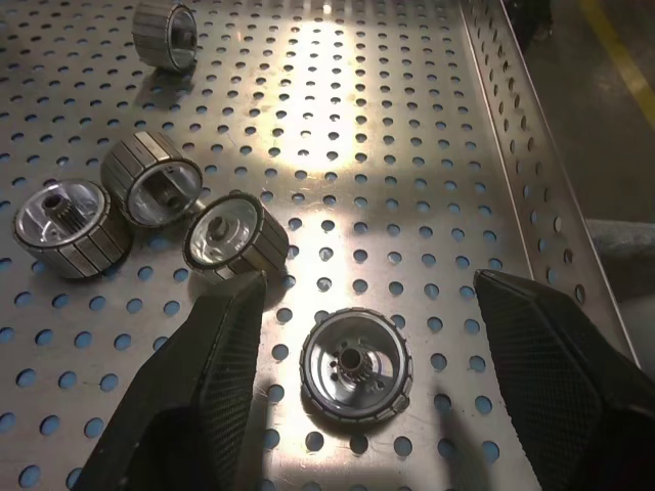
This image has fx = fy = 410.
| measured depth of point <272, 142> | 21 cm |
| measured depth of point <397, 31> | 27 cm |
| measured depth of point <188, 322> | 8 cm |
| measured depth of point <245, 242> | 14 cm |
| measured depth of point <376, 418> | 13 cm |
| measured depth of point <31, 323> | 15 cm |
